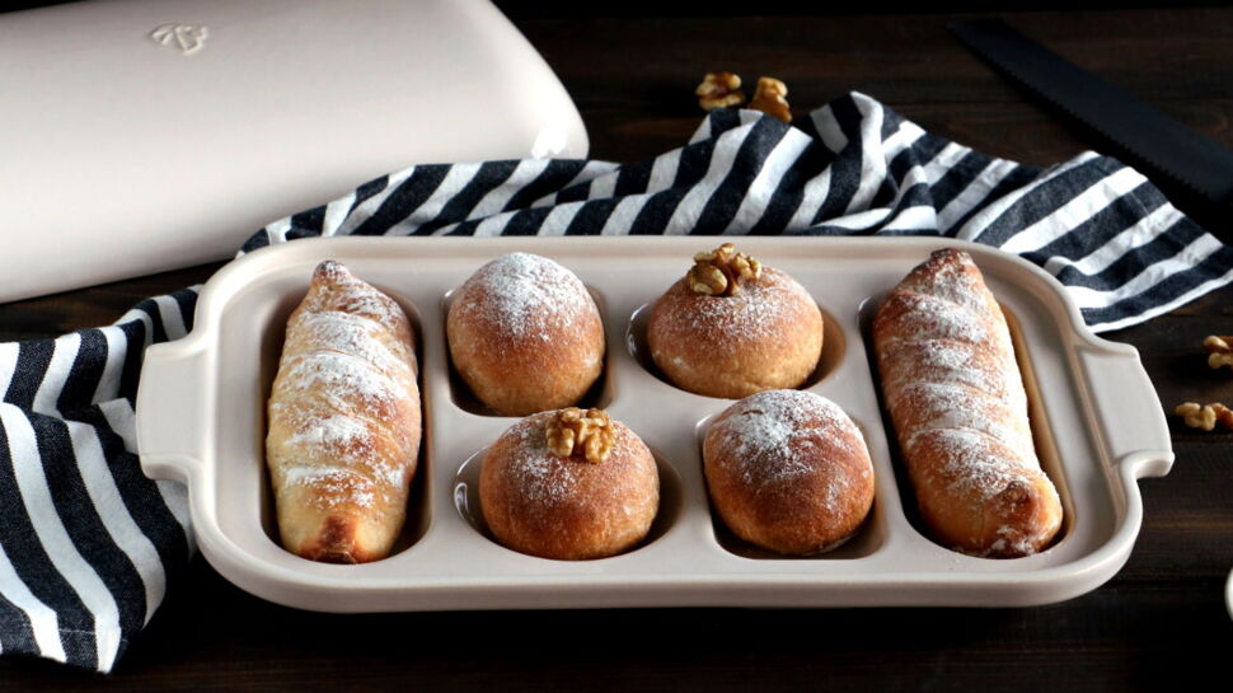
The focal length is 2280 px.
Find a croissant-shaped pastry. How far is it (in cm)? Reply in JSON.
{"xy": [962, 412], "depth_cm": 88.6}
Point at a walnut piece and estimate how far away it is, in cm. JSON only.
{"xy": [722, 271], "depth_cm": 93.4}
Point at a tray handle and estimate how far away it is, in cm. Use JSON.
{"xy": [173, 410], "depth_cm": 88.5}
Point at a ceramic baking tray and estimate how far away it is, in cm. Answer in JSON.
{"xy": [671, 421], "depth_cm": 90.8}
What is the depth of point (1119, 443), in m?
0.896
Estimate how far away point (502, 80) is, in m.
1.083
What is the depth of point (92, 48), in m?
1.062
